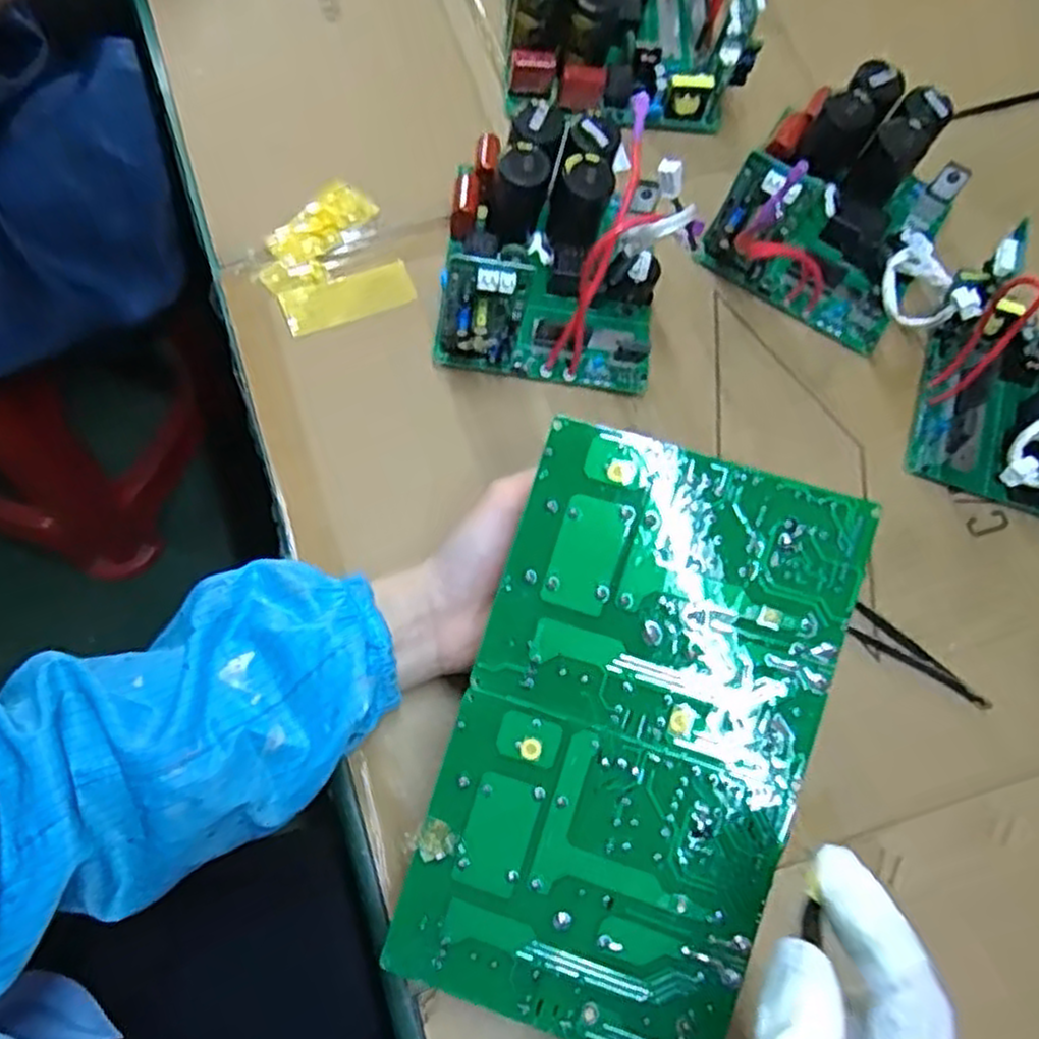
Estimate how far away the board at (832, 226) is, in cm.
45.9
